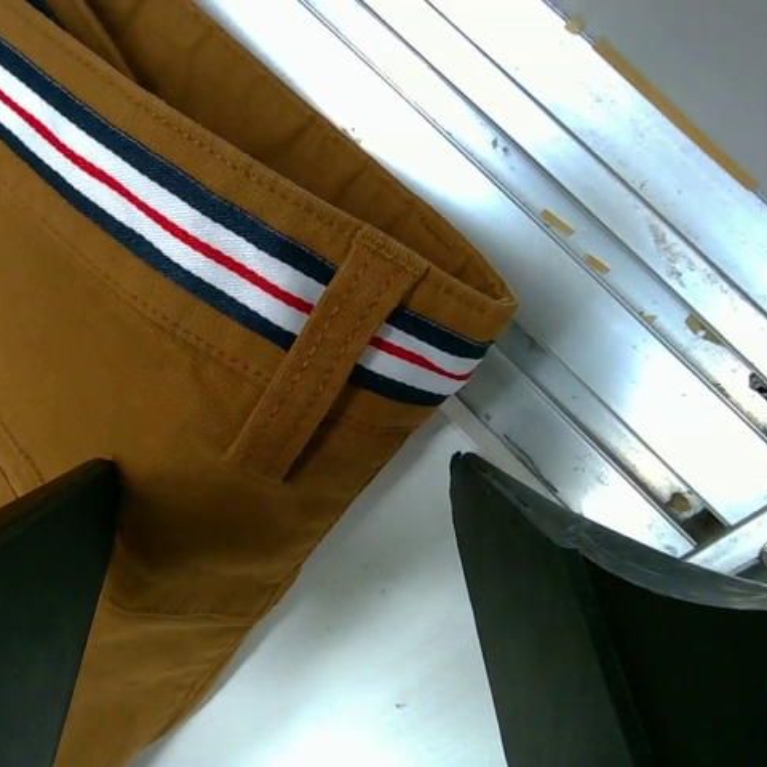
State the lateral offset of the trousers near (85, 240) with respect to the gripper tips. Answer in a sentence.
Answer: Measured sideways from the fingers, the position of the trousers is 46 mm left.
Along the approach axis only, how far from the fingertips to the trousers? Answer in a sentence.
Answer: The fingertips would draw level with the trousers after a forward move of 40 mm.
